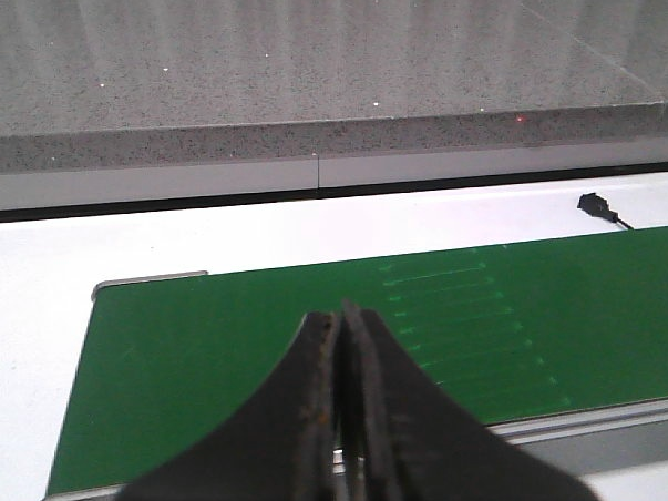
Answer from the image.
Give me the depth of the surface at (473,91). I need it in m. 0.596 m from the camera.
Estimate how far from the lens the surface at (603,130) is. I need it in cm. The camera is 60.3 cm from the surface at (603,130).
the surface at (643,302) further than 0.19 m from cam Yes
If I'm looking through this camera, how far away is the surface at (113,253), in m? Roughly 0.525 m from the viewpoint.
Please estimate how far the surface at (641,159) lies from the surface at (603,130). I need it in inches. About 3.4 in apart.
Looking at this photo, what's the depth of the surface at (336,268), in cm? It's roughly 40.7 cm from the lens.
